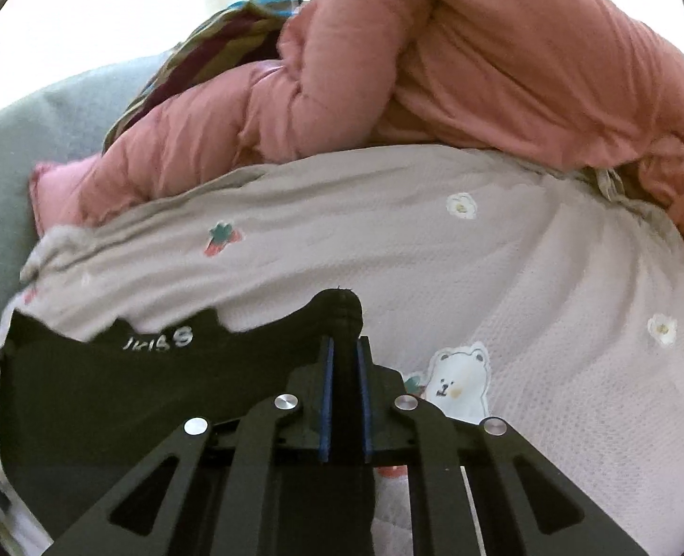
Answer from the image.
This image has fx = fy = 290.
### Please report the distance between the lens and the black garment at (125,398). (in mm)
From where the picture was taken, the black garment at (125,398) is about 179 mm away.

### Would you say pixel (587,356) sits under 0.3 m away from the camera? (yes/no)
yes

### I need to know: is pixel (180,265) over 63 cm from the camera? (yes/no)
no

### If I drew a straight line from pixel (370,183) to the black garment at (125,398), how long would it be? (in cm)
The vector from pixel (370,183) to the black garment at (125,398) has a length of 34.7 cm.

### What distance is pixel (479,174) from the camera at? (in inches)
Pixel (479,174) has a depth from the camera of 12.0 in.

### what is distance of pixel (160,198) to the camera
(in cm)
From the lens, pixel (160,198) is about 40.2 cm away.

